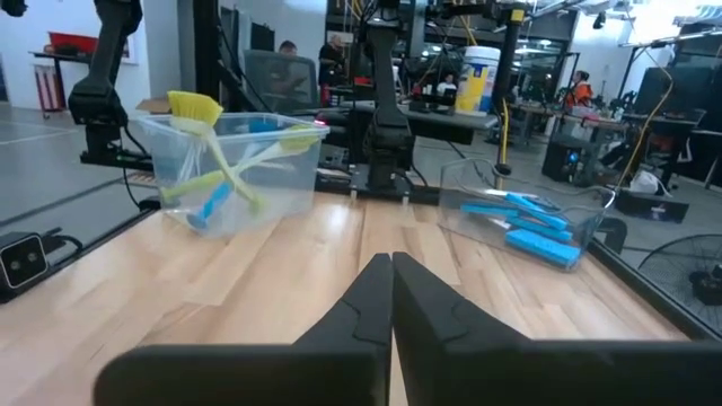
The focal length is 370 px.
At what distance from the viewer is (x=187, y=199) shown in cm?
52.3

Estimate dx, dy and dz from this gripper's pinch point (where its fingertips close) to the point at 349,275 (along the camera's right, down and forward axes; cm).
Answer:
(-2.1, 7.1, 35.6)

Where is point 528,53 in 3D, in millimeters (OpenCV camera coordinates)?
(2619, -2320, 5558)

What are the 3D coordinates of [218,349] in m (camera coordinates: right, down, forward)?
(-0.013, 0.014, 0.035)

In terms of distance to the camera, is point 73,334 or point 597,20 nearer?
point 73,334

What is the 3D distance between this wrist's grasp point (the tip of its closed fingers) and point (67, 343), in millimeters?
344

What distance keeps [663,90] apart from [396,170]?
15.288 ft

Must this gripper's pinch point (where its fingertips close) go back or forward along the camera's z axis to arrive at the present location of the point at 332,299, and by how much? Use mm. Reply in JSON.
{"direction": "forward", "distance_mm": 304}

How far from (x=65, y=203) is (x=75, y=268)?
286.9 cm

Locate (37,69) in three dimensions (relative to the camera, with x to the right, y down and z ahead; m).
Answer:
(-4.268, -1.815, 4.845)

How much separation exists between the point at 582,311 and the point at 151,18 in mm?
6197

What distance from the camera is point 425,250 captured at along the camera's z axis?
1.824 feet

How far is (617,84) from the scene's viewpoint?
5.031m

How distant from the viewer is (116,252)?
0.458m

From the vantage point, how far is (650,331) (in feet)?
1.383

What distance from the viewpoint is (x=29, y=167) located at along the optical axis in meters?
3.205

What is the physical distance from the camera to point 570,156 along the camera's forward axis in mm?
4723

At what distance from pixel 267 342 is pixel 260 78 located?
1.683m

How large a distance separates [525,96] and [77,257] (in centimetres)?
626.8

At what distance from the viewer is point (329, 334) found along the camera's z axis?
6.0cm

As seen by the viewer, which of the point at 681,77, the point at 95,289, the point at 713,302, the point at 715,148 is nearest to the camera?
the point at 95,289

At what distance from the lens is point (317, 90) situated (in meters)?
2.077

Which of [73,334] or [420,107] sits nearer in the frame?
[73,334]

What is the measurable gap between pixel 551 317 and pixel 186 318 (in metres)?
0.402

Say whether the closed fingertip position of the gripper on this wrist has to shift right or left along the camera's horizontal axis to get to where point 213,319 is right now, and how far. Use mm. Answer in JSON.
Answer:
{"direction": "left", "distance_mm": 152}

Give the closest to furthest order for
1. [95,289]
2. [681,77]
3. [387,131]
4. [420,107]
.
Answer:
[95,289]
[387,131]
[420,107]
[681,77]
